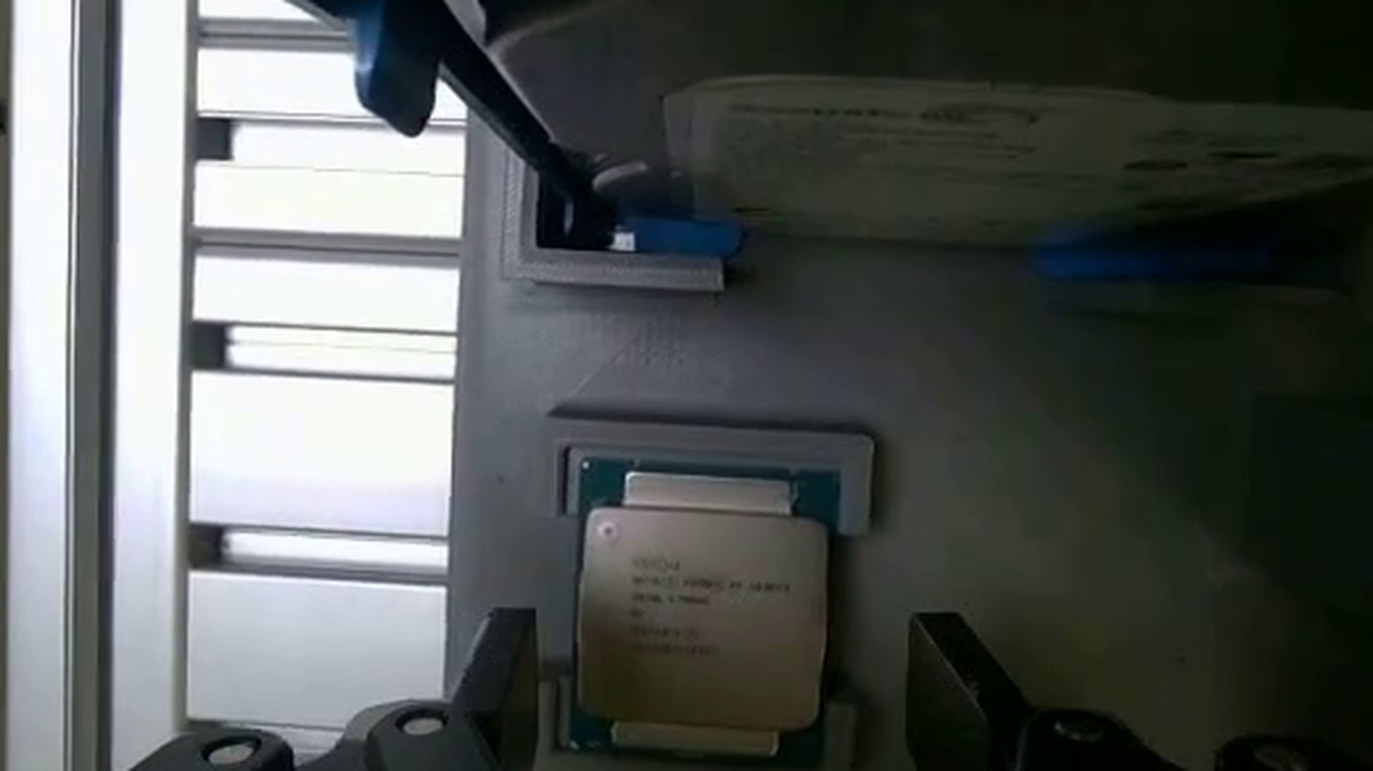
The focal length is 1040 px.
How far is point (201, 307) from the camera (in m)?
0.198
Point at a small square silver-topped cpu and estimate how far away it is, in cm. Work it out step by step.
Position in the image: (703, 605)
Opposite edges: (578, 613), (824, 624)
Size in pixels = √((824 - 578)² + (624 - 613)²) = 246 px
Real size ≈ 4.1 cm
Depth = focal length × real size / size in pixels = 1040 × 4.1 / 246 = 17.3 cm
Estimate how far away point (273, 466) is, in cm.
19.9
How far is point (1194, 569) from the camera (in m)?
0.183
